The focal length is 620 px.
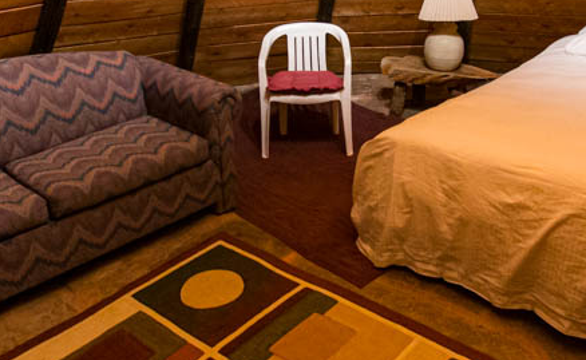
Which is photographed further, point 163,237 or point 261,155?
point 261,155

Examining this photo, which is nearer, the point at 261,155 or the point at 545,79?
the point at 545,79

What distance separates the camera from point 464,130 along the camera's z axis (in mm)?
2113

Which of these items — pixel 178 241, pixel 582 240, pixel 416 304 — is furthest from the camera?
pixel 178 241

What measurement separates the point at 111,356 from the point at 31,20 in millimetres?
1823

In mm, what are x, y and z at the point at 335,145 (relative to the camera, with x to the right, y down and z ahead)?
(238, -199, 3418)

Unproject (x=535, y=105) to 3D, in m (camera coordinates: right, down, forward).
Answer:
(0.94, -0.29, 2.33)

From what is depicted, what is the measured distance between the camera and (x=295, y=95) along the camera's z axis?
3117 mm

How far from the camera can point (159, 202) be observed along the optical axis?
8.08 feet

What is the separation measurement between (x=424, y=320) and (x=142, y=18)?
231 centimetres

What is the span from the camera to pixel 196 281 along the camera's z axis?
89.4 inches

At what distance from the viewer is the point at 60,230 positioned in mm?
2201

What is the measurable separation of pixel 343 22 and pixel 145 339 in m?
2.53

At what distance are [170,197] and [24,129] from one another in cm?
65

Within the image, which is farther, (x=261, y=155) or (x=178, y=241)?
(x=261, y=155)

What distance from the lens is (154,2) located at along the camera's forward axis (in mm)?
3357

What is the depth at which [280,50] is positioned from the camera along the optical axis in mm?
4037

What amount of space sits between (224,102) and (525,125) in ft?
3.87

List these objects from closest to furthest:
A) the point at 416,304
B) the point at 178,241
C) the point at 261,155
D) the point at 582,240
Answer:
the point at 582,240, the point at 416,304, the point at 178,241, the point at 261,155

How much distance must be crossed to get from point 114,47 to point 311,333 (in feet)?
7.16

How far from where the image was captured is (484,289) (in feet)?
6.76

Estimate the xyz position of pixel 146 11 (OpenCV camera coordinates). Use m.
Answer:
(-0.80, -0.94, 3.38)

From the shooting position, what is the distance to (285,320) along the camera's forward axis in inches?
81.0
